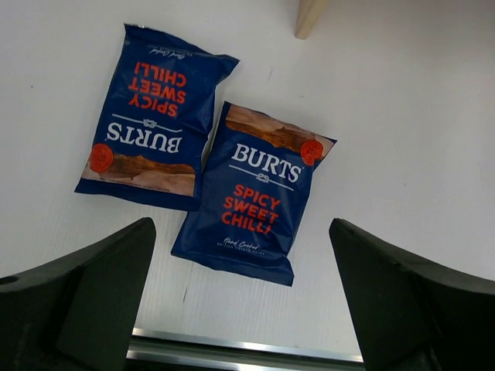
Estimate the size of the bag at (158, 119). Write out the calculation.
True size ≈ 18.8 cm
Opposite edges: (136, 202), (180, 38)
Size in pixels = √((180 − 136)² + (202 − 38)²) = 170 px
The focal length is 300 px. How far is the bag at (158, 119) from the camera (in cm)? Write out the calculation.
Depth = focal length × true size ÷ size in pixels = 300 × 18.8 ÷ 170 = 33.2 cm
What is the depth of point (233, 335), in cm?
34.0
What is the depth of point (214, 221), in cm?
32.6
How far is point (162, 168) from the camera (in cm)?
31.5
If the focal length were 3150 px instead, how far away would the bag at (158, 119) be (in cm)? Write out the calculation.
Depth = focal length × true size ÷ size in pixels = 3150 × 18.8 ÷ 170 = 348.4 cm
